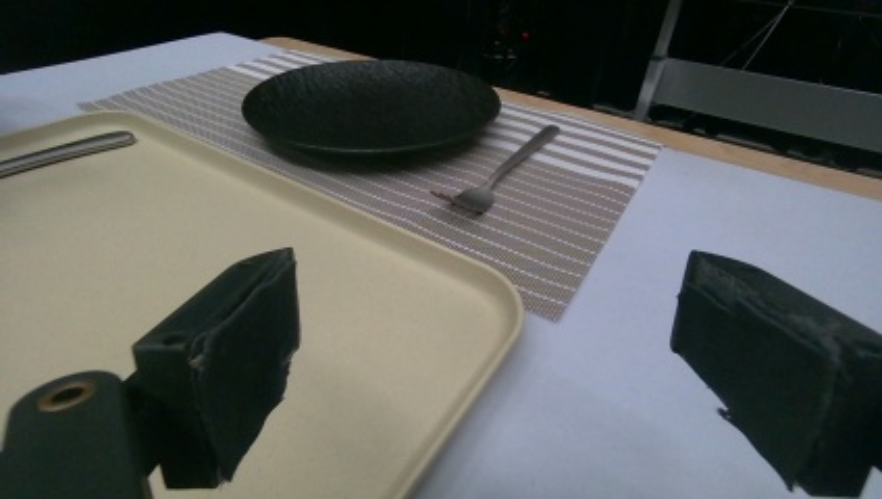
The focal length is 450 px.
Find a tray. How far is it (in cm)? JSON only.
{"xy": [130, 221], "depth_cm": 25.9}
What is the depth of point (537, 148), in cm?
35.6
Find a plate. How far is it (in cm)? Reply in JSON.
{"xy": [354, 107], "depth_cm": 39.4}
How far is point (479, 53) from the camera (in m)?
1.64
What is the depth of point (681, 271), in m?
0.25
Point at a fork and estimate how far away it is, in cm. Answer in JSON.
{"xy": [473, 200], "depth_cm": 29.1}
